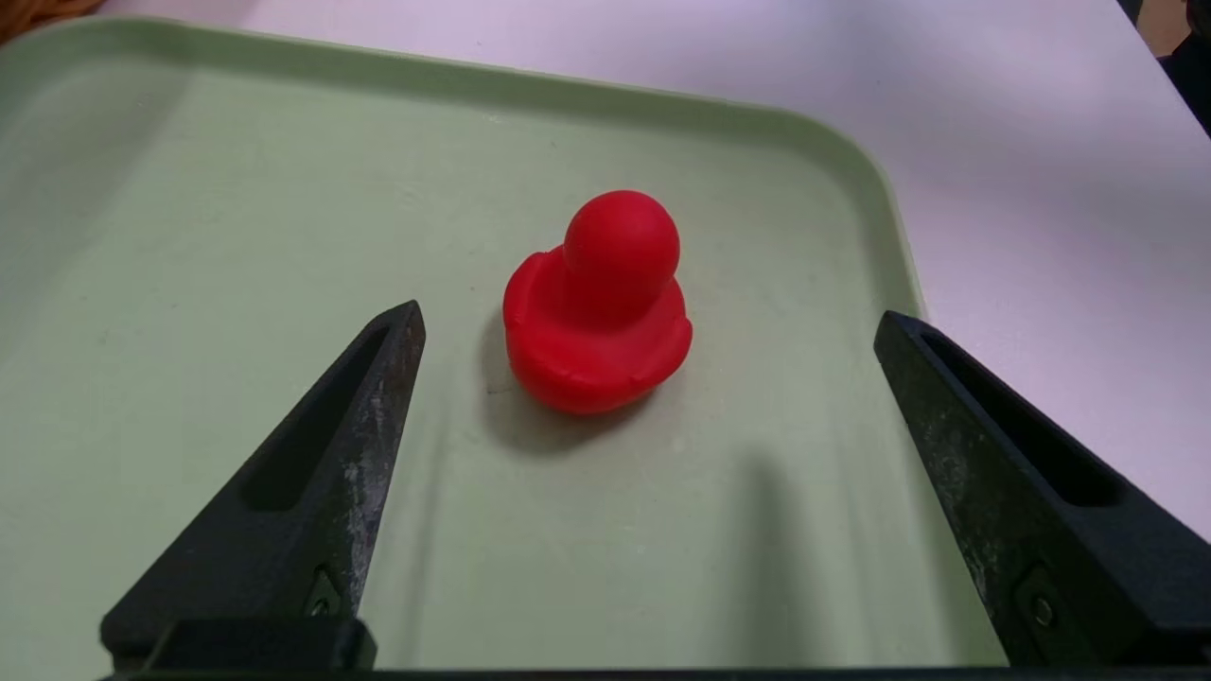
<question>Judging by the image, how wide do you think the red duck is?
1. 1.1 centimetres
2. 2.2 centimetres
3. 0.5 centimetres
4. 4.4 centimetres</question>
<answer>4</answer>
<question>Distance from the green tray at pixel x=237, y=237 to the red duck at pixel x=598, y=332?
1. 5.0 centimetres
2. 2.3 centimetres
3. 10.7 centimetres</question>
<answer>3</answer>
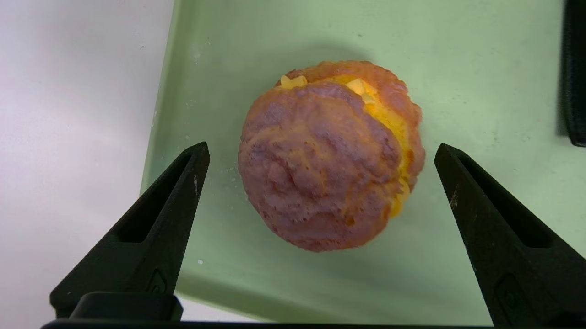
<question>Judging by the image, how wide do you think the bun is?
1. 7.1 centimetres
2. 3.5 centimetres
3. 5.0 centimetres
4. 2.4 centimetres</question>
<answer>1</answer>
<question>Distance from the white table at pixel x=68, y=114 to the green tray at pixel x=480, y=68?
1. 20.8 centimetres
2. 9.6 centimetres</question>
<answer>1</answer>
